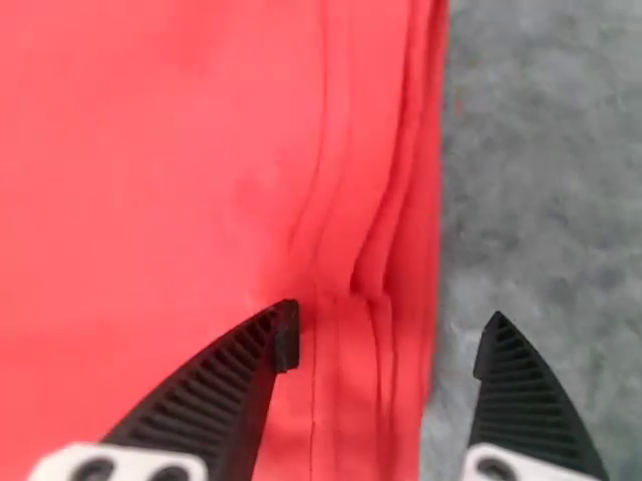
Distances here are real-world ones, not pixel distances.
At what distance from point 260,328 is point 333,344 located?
0.027m

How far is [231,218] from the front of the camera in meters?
0.138

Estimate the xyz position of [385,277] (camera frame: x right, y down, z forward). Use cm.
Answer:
(1.6, 1.1, 13.3)

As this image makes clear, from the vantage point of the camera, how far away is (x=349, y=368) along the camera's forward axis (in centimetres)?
13.5

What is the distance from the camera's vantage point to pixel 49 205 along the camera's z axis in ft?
0.455

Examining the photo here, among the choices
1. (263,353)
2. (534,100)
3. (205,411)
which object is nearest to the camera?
(205,411)

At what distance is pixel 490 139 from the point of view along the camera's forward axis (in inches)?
5.30

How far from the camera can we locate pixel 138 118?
0.133 metres

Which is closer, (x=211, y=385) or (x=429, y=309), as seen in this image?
(x=211, y=385)

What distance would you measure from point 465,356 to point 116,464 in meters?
0.109

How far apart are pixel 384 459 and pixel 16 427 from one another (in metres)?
0.120

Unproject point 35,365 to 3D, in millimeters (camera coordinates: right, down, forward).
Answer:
(-95, 40, 146)

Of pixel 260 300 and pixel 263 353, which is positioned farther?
pixel 260 300

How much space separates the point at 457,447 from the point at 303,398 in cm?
5.8

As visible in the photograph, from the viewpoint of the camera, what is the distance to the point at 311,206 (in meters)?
0.132

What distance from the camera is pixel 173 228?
140 millimetres

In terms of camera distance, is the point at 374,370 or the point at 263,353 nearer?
the point at 263,353

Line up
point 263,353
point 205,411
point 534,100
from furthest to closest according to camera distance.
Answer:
1. point 534,100
2. point 263,353
3. point 205,411

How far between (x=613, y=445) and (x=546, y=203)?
8.7 centimetres

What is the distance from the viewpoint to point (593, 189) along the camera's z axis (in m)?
0.136

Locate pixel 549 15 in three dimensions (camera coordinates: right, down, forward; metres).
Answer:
(0.062, -0.064, 0.128)

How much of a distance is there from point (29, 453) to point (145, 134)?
11.2 cm

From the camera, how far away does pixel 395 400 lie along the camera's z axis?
138 millimetres
